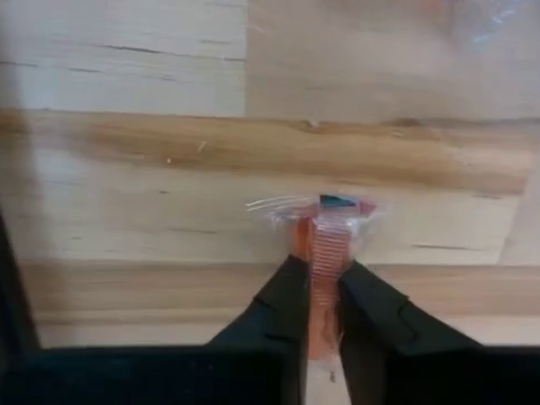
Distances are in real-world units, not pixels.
The distance of the spot at (352, 345) from the spot at (108, 68) is about 8.5cm.
The spot at (510, 227) lies at roughly 10.9cm from the camera.
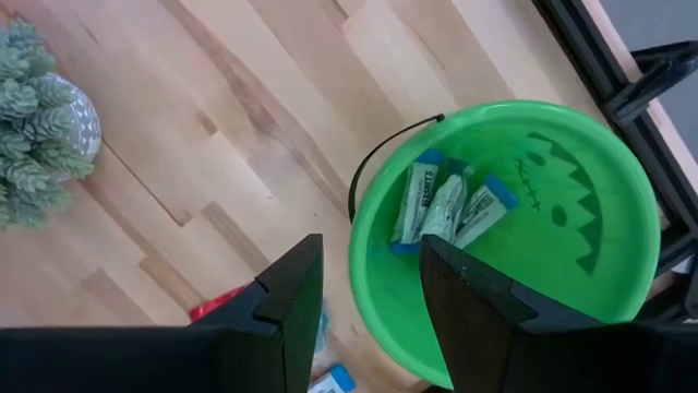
The distance of the green bucket at (524, 251) from the spot at (307, 109) is about 21.1cm.
The green bucket at (524, 251) lies at roughly 27.8cm from the camera.
